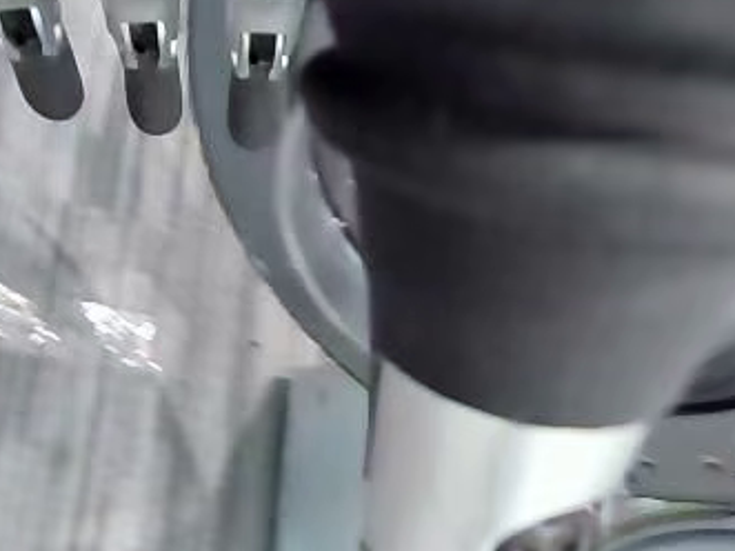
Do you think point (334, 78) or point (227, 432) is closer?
point (334, 78)

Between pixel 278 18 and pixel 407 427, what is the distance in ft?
0.307

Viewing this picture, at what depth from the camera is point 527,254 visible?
0.061 metres

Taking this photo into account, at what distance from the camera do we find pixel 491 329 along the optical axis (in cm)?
6.8

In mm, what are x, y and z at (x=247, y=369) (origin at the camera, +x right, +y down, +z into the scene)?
(-129, 100, 701)

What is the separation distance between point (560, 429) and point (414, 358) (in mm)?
16

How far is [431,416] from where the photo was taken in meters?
0.078

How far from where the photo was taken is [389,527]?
0.121 meters

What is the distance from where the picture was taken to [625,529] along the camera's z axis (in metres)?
0.466

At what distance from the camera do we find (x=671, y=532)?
44.1cm

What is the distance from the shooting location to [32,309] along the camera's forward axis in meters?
0.559

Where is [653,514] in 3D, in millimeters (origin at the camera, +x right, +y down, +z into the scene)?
(167, 142, 444)

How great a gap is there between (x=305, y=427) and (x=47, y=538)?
0.916ft

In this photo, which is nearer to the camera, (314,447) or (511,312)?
(511,312)

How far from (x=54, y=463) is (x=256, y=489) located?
21.1 cm

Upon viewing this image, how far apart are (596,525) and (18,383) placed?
562 mm

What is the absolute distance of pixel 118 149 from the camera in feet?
2.131

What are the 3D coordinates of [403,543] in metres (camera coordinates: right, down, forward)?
(0.005, 0.047, 0.122)

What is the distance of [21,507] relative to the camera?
1.719 ft

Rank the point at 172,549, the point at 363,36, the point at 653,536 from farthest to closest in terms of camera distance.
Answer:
the point at 172,549 → the point at 653,536 → the point at 363,36

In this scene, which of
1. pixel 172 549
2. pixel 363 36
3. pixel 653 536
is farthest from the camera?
pixel 172 549

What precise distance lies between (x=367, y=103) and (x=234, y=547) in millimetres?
668

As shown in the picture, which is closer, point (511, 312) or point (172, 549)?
point (511, 312)
